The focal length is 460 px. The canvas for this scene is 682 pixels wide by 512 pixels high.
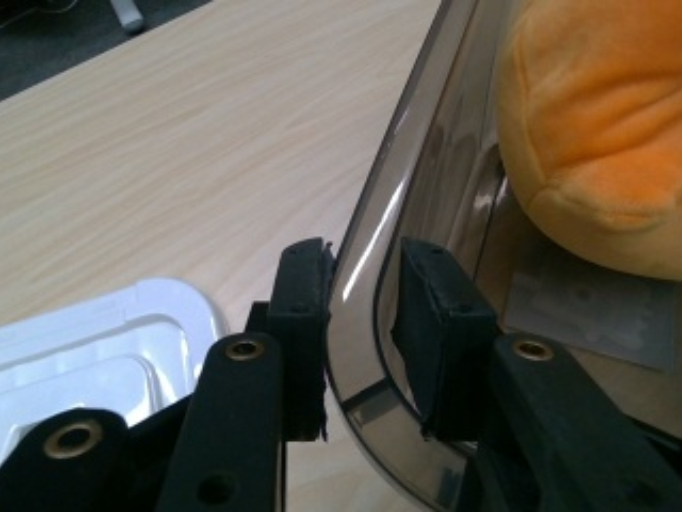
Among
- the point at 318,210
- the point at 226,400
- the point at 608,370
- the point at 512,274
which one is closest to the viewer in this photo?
the point at 226,400

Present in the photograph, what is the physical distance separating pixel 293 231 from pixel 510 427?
0.203 m

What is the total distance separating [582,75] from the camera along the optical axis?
13.2 cm

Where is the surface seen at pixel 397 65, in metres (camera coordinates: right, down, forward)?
(0.039, -0.131, 0.320)

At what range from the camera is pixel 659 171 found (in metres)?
0.129

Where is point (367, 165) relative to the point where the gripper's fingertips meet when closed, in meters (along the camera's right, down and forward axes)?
(0.010, -0.056, 0.165)

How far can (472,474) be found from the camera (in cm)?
7.2

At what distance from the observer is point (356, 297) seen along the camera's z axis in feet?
0.275

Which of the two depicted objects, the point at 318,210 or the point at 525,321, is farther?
the point at 318,210

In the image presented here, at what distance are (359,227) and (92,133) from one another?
29.7cm

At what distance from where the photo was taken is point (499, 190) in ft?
0.834

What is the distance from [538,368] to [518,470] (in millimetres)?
14

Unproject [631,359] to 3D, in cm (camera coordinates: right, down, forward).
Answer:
(12.7, 4.5, 20.6)

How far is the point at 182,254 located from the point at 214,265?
21mm

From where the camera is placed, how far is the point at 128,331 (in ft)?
0.747

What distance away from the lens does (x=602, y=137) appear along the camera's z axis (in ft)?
0.440

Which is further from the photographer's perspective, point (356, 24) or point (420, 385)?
point (356, 24)

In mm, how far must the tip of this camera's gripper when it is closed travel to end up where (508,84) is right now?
82

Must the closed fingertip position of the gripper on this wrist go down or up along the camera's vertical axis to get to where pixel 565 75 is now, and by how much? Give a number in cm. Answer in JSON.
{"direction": "up", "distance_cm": 5.4}

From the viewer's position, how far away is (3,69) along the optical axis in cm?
141.1

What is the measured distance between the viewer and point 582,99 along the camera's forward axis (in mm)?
134

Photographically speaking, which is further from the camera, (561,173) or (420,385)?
(561,173)

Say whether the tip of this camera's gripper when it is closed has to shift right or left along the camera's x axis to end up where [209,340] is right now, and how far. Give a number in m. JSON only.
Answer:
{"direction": "left", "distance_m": 0.068}

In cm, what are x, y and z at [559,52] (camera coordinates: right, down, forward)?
(6.4, -5.9, 13.7)

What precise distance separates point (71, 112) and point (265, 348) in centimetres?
33.7

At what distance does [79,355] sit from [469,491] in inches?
8.42

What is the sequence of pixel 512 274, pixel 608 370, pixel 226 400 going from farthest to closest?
pixel 512 274 → pixel 608 370 → pixel 226 400
